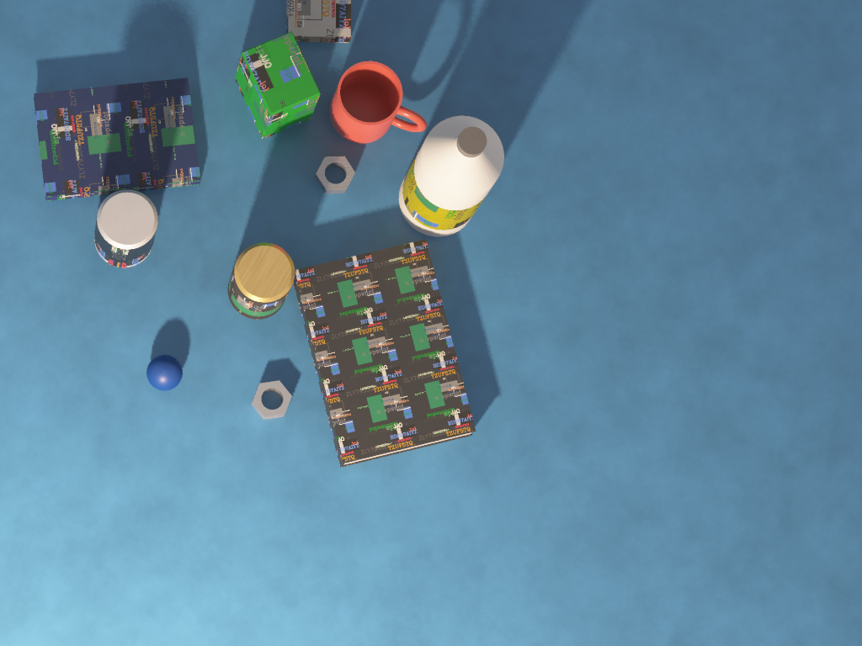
1. How far back from the lens is the box at column 277, row 85? Give it in meters. Digits only.
3.98
2. How far back from the lens is the ball? Give it in meters. Digits only.
4.01
3. How far back from the lens is the mug? Give it in meters. Digits only.
4.12
4. How far back from the lens is the can at column 125, row 228? Give it in meters. Digits only.
3.95
